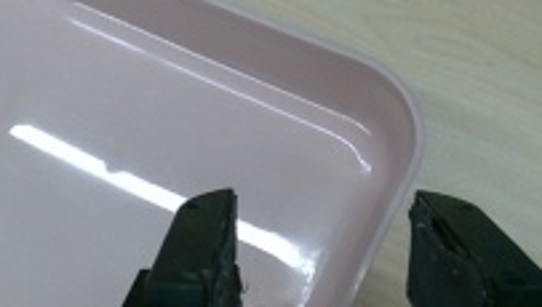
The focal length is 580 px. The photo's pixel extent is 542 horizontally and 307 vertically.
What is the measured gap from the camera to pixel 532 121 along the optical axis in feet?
0.84

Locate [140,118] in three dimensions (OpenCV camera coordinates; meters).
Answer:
(-0.041, -0.011, 0.184)

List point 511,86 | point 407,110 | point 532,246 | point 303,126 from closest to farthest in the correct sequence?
point 407,110 < point 303,126 < point 532,246 < point 511,86

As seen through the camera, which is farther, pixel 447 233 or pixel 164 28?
pixel 164 28

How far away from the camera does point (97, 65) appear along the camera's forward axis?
19.3 centimetres

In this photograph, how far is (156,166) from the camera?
0.582ft

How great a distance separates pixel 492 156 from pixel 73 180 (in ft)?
0.57

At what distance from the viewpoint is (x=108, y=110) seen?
18.6 centimetres

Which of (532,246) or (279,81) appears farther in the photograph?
(532,246)

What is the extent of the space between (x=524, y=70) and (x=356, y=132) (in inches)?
4.96

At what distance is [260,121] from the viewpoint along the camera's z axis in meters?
0.18

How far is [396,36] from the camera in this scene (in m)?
0.28

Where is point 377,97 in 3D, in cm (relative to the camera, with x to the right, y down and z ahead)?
(3.0, -1.6, 16.7)

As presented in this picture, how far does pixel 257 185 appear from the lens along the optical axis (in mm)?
174

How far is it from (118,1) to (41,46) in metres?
0.03

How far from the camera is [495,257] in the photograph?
0.08 meters

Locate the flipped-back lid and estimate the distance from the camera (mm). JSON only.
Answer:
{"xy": [30, 148], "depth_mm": 180}

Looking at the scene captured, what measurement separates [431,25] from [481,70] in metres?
0.03
